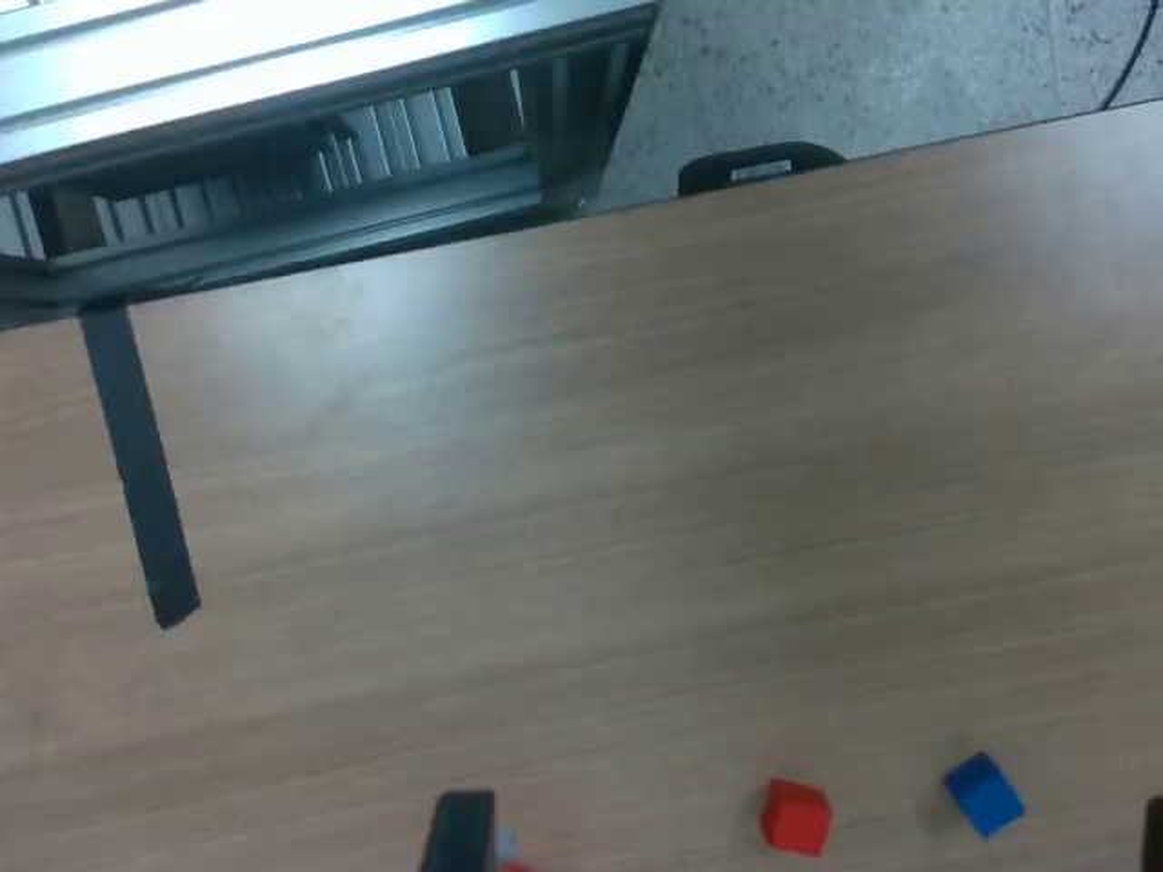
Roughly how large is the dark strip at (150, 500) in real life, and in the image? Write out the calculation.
Actual size ≈ 15.7 cm
Edge pixels: (102, 308), (181, 622)
Apparent size = √((181 − 102)² + (622 − 308)²) = 324 px
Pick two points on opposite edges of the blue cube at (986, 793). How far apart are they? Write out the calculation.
Actual size ≈ 2.6 cm
Edge pixels: (962, 810), (1008, 779)
Apparent size = √((1008 − 962)² + (810 − 779)²) = 55 px
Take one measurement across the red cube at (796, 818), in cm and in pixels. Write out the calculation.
Actual size ≈ 3.2 cm
Edge pixels: (763, 811), (829, 825)
Apparent size = √((829 − 763)² + (825 − 811)²) = 67 px
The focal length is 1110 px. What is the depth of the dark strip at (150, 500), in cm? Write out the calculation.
Distance = focal length × actual size ÷ apparent size = 1110 × 15.7 ÷ 324 = 53.8 cm
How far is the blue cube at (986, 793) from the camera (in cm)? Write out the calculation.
Distance = focal length × actual size ÷ apparent size = 1110 × 2.6 ÷ 55 = 52.5 cm
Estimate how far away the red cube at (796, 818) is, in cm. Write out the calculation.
Distance = focal length × actual size ÷ apparent size = 1110 × 3.2 ÷ 67 = 53.0 cm
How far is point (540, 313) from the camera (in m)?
0.540
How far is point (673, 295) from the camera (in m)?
0.541
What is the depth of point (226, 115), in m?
0.487
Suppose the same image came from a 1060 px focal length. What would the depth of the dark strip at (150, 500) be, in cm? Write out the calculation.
Distance = focal length × actual size ÷ apparent size = 1060 × 15.7 ÷ 324 = 51.4 cm
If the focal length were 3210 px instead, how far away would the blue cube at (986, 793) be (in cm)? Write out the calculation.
Distance = focal length × actual size ÷ apparent size = 3210 × 2.6 ÷ 55 = 151.7 cm
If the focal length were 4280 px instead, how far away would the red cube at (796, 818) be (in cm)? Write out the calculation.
Distance = focal length × actual size ÷ apparent size = 4280 × 3.2 ÷ 67 = 204.4 cm
